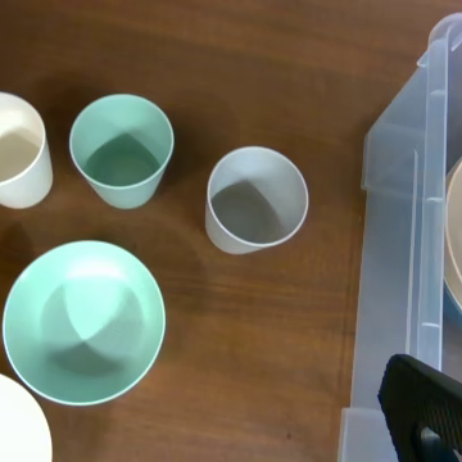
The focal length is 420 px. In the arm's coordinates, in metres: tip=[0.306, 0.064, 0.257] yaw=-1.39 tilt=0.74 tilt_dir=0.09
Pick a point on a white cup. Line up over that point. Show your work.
White cup: pixel (258, 193)
Going straight down, the gripper lands at: (158, 360)
Gap right in the image ≈ 0.085 m
Gap up in the image ≈ 0.144 m
Image right, in the arm's axes = (cos(yaw), sin(yaw)) = (cos(-1.39), sin(-1.39)) = (0.180, -0.984)
Image up, in the arm's axes = (-sin(yaw), cos(yaw)) = (0.984, 0.180)
Move = gap right * image right + gap up * image up = 0.085 * (0.180, -0.984) + 0.144 * (0.984, 0.180) = (0.157, -0.058) m
New position = tip + move = (0.306, 0.064) + (0.157, -0.058) = (0.463, 0.006) m
Distance to move = sqrt(0.157^2 + (-0.058)^2) = 0.167 m
Already lined up (within 0.02 m)? 0.167 >= 0.02, so no
